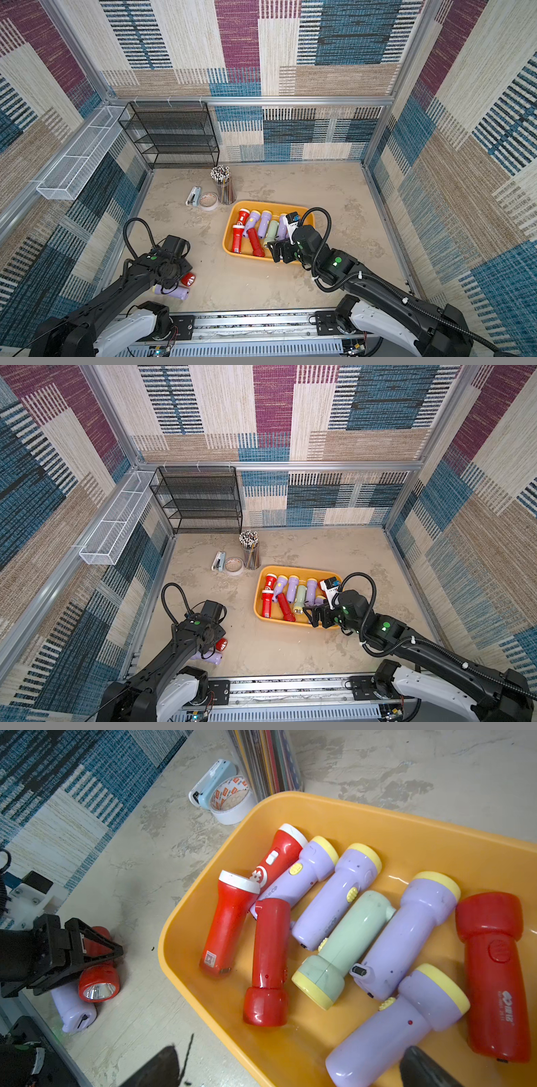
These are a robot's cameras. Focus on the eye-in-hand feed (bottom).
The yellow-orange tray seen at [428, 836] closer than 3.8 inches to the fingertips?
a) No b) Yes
a)
